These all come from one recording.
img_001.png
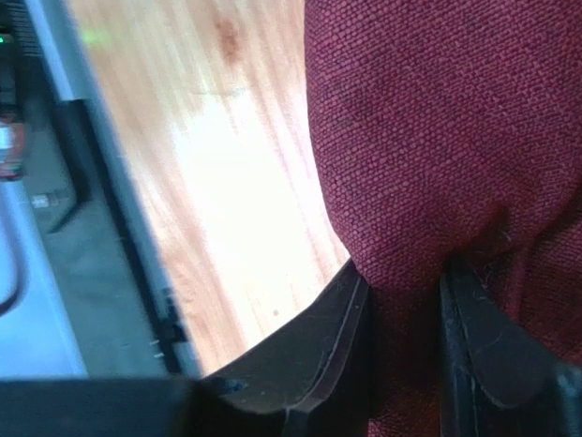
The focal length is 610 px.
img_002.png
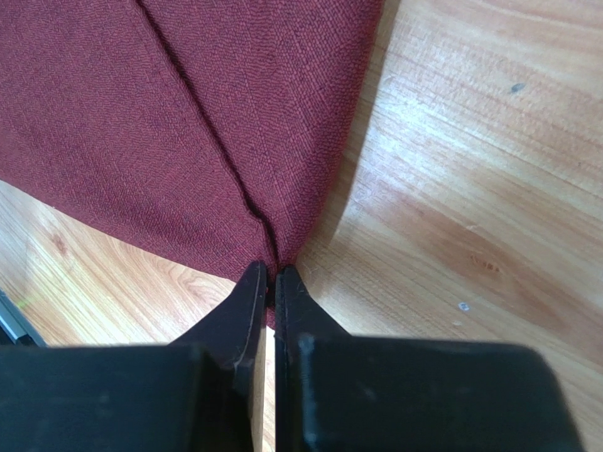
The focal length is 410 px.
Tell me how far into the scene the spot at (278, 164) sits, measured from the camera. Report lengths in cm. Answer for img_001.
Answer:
21 cm.
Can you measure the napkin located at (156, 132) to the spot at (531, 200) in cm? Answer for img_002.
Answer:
14 cm.
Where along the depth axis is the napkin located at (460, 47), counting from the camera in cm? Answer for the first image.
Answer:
10 cm.
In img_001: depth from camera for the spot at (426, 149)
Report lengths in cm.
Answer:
11 cm.
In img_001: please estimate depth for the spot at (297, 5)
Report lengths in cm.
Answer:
18 cm.
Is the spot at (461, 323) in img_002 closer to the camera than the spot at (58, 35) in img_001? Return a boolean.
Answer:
True
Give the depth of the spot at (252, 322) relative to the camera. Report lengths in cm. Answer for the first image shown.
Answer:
25 cm.
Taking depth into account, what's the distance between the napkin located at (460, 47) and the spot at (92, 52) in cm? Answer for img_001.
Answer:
25 cm.
